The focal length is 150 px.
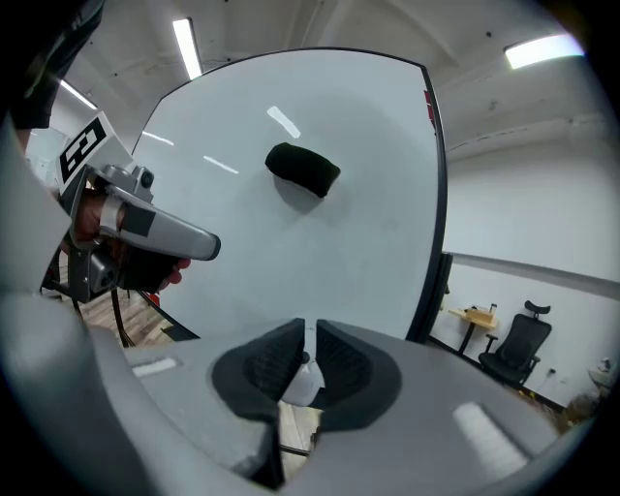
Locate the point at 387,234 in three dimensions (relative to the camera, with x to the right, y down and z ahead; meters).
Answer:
(0.125, -0.021, 0.220)

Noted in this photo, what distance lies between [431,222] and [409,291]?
12.5cm

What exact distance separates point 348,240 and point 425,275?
0.494 ft

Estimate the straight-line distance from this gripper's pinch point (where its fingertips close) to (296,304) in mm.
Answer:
142

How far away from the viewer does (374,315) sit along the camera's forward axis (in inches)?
8.81

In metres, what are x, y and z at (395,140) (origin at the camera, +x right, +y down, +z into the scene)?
(0.159, -0.201, 0.215)

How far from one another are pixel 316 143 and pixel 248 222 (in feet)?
0.624

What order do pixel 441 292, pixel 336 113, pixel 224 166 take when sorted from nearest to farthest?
1. pixel 441 292
2. pixel 336 113
3. pixel 224 166

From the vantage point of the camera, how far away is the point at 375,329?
0.223 meters

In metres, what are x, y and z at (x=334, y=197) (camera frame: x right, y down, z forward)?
(0.039, -0.083, 0.231)

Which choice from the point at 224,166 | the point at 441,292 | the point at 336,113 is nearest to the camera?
the point at 441,292

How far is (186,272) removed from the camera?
0.892ft

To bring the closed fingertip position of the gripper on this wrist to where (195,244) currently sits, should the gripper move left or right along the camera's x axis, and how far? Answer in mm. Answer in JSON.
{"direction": "left", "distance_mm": 83}

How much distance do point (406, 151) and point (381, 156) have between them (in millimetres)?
55

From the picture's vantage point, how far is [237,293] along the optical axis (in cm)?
25.4

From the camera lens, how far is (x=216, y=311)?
10.28 inches

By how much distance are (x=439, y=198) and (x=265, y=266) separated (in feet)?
1.099

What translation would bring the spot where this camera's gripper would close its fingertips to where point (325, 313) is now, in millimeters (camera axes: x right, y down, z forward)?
(31, 58, 128)

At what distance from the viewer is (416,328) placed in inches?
8.17

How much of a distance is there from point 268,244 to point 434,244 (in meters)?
0.288

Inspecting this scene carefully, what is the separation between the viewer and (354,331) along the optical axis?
3.44 inches

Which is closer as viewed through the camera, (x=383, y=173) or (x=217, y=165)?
(x=383, y=173)

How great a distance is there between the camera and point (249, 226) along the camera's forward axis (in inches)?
9.85

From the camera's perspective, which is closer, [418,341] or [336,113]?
[418,341]

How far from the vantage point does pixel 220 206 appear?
0.259m

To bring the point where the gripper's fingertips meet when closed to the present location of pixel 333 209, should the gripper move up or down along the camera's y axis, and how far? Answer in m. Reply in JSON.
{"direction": "up", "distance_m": 0.115}

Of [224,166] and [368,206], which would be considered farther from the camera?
[224,166]
